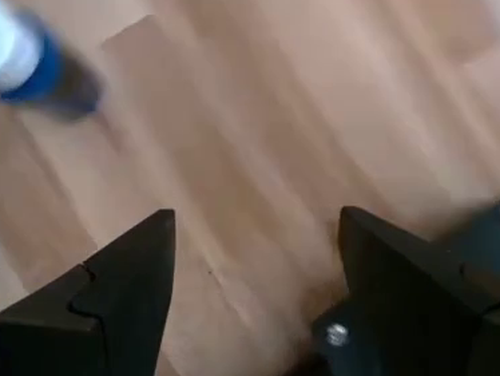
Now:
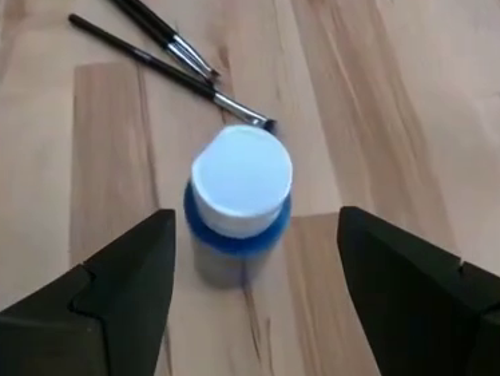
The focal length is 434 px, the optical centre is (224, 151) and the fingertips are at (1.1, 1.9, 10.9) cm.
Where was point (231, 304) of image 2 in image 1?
[88, 129]
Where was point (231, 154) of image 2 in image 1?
out of view
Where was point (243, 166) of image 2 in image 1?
out of view
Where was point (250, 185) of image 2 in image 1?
out of view
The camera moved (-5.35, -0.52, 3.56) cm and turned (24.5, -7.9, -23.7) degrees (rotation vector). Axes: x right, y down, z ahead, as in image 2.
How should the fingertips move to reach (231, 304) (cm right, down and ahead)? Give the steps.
Match in image 1: (88, 129)
Lens distortion: small
Corrected for the turn = (88, 129) rotated by (-24.5, 7.9, 23.7) degrees = (128, 271)
Disparity in x = 128 - 231 = -103 px
Pixels from centre = 128 - 224 = -96 px
Depth = (focal length * move right - pixels from centre * move ahead) / disparity = (434 * (-5.35) - (-96) * 3.56) / (-103) = (-2321.9 - (-341.76)) / (-103) = -1980.14 / (-103) = 19.2 cm
Right of the camera = (x - centre x) * depth / focal length = (231 - 224) * 19.2 / 434 = 0.3 cm
Down from the camera = (y - centre y) * depth / focal length = (304 - 151) * 19.2 / 434 = 6.8 cm
From the fingertips = (right, down, depth) - fingertips = (0.3, 6.8, 19.2) - (1.1, 1.9, 10.9) = (-0.8, 4.9, 8.3) cm
Between the fingers? no
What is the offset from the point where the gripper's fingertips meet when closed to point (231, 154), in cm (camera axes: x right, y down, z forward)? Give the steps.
Match in image 1: out of view, so can't triangulate
Depth ≈ 11.3 cm
Right of the camera = (x - centre x) * depth / focal length = (231 - 224) * 11.3 / 434 = 0.2 cm
Down from the camera = (y - centre y) * depth / focal length = (154 - 151) * 11.3 / 434 = 0.1 cm
From the fingertips = (right, down, depth) - fingertips = (0.2, 0.1, 11.3) - (1.1, 1.9, 10.9) = (-0.9, -1.8, 0.4) cm
Between the fingers? maybe
